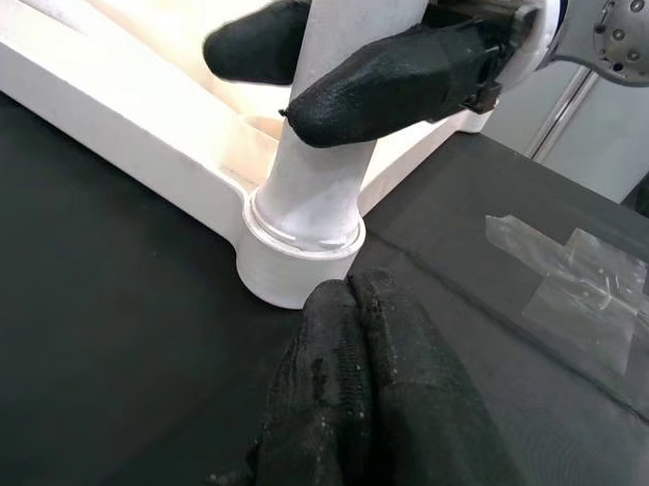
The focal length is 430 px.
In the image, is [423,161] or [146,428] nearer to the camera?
[146,428]

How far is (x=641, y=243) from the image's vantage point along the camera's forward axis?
0.432 metres

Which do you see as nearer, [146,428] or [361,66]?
[361,66]

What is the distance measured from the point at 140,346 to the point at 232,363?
1.56 inches

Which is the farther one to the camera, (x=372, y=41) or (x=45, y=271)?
(x=45, y=271)

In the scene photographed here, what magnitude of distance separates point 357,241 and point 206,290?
0.080 meters

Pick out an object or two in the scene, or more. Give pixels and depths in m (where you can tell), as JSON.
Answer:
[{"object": "clear plastic bag", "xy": [573, 276]}, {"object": "socket", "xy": [295, 259], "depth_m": 0.190}]

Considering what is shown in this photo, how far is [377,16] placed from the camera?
4.88 inches

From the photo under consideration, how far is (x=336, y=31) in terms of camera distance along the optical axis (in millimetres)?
130

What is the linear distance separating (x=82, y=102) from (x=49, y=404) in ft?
0.534

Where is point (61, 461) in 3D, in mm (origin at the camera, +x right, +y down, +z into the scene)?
(-88, 73, 142)

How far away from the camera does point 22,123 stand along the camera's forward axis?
269 mm

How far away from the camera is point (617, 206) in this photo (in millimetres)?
500

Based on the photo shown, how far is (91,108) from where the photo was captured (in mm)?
234

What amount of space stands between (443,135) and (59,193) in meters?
0.355

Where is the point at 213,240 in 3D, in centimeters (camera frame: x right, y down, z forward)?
(-6.3, -0.1, 24.2)

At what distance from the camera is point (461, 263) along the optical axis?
0.312m

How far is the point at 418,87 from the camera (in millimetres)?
120
